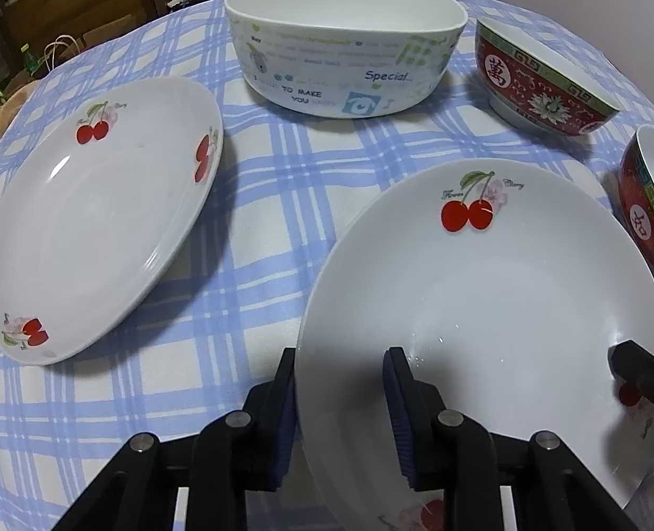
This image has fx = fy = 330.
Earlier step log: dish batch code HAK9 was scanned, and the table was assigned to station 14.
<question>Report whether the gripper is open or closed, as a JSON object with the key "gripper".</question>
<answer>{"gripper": "open"}</answer>
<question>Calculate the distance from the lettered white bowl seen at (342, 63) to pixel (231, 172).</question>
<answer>Around 7.8 centimetres, point to point.</answer>
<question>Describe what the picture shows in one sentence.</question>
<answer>Black gripper fingers reach over a table with a blue and white checked cloth, on which sit white plates decorated with cherries, a white bowl with printed lettering, and red patterned bowls.</answer>
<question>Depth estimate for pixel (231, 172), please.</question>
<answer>Estimated at 16.1 centimetres.</answer>
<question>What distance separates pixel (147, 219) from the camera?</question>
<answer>15.2 centimetres from the camera.</answer>
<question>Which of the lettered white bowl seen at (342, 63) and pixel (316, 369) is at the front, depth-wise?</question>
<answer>It's pixel (316, 369).</answer>
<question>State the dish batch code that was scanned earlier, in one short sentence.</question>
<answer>The dish batch code was HAK9.</answer>
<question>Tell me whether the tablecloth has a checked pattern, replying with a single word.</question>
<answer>Yes</answer>
